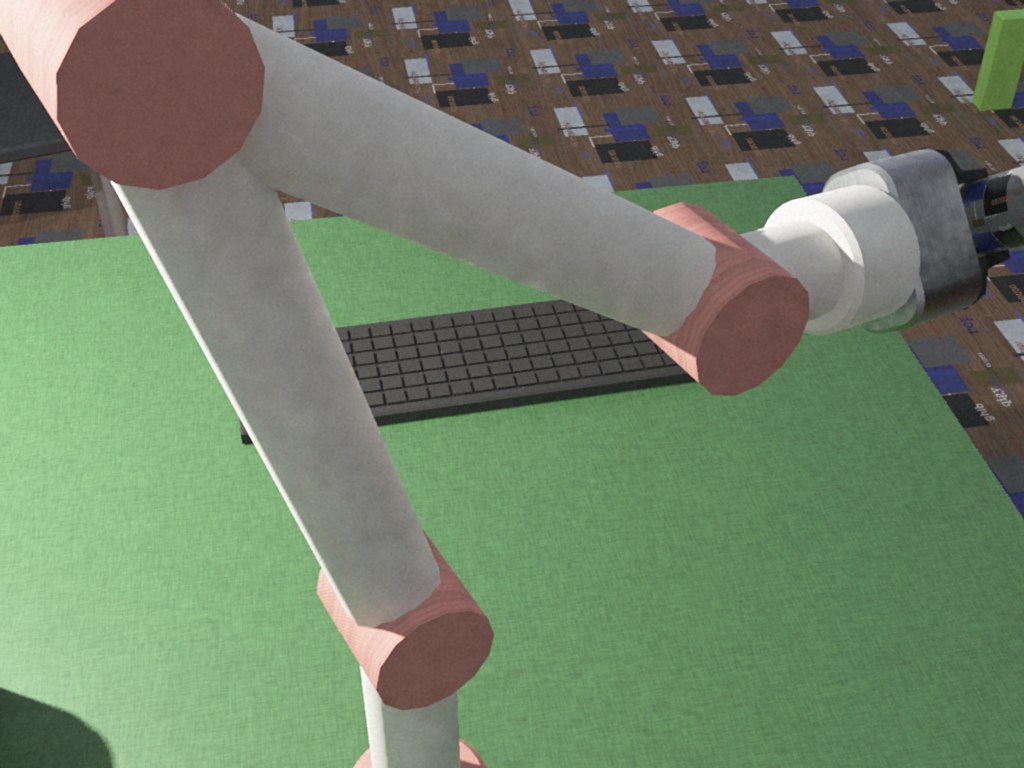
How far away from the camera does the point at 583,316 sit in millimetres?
1172

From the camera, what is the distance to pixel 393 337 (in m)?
1.153

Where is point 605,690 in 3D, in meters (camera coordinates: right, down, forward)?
(0.064, 0.209, 0.871)

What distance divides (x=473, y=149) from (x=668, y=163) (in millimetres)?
2740

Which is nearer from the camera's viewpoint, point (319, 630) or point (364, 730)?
point (364, 730)

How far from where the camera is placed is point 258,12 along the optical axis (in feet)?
12.681

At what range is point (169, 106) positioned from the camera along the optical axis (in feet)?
1.329

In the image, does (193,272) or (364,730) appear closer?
(193,272)

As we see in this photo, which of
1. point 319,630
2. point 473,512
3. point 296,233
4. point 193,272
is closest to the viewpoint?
point 193,272

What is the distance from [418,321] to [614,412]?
20.5cm

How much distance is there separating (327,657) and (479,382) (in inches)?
11.80

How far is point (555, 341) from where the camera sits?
3.751 feet

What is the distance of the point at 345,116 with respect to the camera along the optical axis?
1.486 feet

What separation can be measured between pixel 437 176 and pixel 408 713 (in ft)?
1.074

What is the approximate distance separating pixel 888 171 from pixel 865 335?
529 mm

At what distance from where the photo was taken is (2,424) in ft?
3.551

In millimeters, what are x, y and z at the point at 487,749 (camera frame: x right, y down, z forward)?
(-16, 239, 835)

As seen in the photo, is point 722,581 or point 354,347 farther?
point 354,347

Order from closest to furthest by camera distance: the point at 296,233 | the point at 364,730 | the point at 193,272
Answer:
the point at 193,272 → the point at 364,730 → the point at 296,233

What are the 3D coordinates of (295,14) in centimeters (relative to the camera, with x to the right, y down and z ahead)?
(-65.4, -111.6, 385.4)

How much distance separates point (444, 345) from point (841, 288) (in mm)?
545

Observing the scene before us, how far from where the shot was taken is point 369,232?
131.2cm

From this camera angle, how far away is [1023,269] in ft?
9.214
